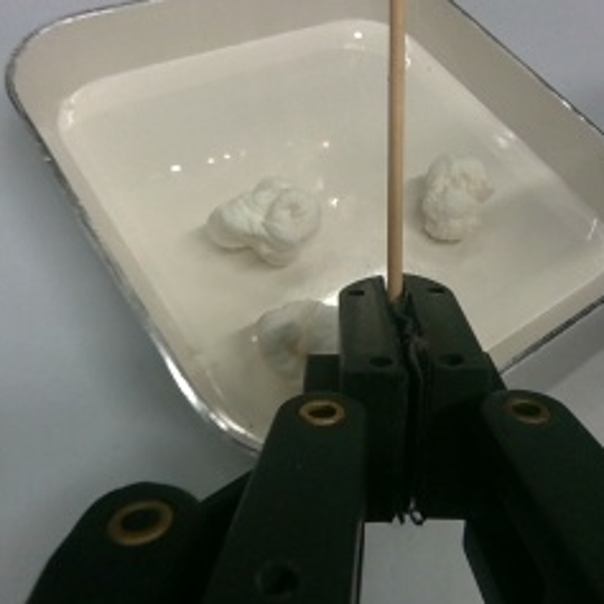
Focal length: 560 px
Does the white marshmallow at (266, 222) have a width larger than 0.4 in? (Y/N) Y
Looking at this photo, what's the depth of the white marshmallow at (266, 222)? The distance between the lens and the white marshmallow at (266, 222) is 5.8 in.
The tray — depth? Relative to the camera, the tray sits at a depth of 6.9 in.
